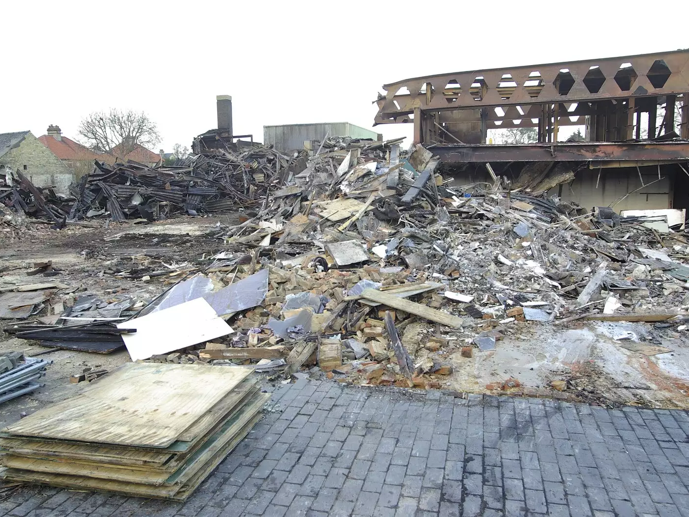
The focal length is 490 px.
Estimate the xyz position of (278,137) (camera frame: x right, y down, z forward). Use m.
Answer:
(-4.49, -8.20, 33.00)

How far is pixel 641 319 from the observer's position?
6138 millimetres

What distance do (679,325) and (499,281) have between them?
2.31m

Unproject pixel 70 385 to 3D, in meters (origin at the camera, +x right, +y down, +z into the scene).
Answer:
(-2.77, 1.28, 4.88)

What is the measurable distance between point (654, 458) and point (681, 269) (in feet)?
18.6

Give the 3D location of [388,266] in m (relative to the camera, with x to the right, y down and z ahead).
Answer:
(0.74, 0.14, 8.22)

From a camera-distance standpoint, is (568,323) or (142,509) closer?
(142,509)

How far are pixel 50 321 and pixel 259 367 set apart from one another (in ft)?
12.2

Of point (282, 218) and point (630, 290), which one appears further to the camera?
point (282, 218)

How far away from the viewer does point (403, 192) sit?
441 inches

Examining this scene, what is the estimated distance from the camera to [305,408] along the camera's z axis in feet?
13.9

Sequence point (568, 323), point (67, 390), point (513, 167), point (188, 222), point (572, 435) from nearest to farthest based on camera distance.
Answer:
point (572, 435) → point (67, 390) → point (568, 323) → point (513, 167) → point (188, 222)

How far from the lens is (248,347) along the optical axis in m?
5.56

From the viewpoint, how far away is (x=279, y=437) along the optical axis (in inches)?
149

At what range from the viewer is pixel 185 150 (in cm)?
4936

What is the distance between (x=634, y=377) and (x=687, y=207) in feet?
39.1

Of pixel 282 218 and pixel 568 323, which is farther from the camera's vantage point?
pixel 282 218

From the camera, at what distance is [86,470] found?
3086 mm

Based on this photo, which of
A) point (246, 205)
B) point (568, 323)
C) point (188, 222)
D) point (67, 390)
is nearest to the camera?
point (67, 390)

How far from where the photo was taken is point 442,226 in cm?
968

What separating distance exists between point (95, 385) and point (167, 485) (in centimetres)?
163

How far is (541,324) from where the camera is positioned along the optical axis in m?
6.18

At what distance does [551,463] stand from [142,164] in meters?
23.6
